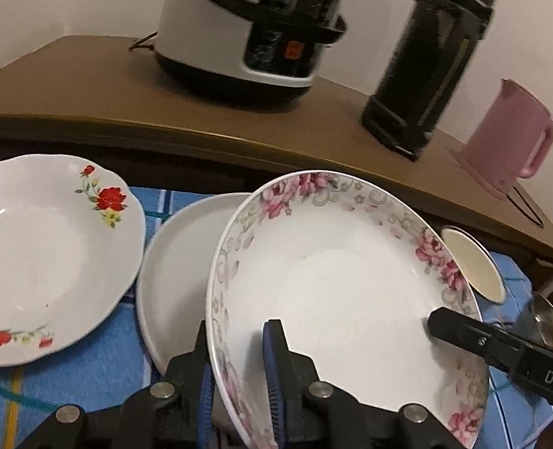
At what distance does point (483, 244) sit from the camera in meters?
0.455

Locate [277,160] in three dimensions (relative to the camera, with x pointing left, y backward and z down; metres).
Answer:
(-0.001, -0.296, -0.062)

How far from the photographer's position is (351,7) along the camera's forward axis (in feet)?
1.723

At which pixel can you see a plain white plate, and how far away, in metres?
[175, 276], 0.195 metres

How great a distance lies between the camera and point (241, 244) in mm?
136

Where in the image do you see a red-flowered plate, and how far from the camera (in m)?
[28,255], 0.161 m

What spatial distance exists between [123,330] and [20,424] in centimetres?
8.6

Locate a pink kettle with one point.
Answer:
(505, 138)

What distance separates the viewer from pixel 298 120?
36.6 centimetres

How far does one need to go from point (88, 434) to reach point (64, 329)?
0.307 ft

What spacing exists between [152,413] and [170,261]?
146 mm

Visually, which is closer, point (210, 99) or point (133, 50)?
point (210, 99)

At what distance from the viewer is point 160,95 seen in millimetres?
302

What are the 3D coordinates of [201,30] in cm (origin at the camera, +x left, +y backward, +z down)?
(7.0, -26.6, -19.9)

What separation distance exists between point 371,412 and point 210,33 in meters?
0.323

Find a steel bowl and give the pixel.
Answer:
(551,331)

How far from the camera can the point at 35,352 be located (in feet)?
0.347

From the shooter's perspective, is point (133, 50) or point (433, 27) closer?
point (433, 27)

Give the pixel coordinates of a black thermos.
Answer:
(434, 57)

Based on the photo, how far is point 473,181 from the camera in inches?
20.45

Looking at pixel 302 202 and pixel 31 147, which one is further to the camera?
pixel 31 147

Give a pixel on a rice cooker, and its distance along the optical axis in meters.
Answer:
(251, 11), 0.247 meters

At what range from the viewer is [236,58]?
282 millimetres
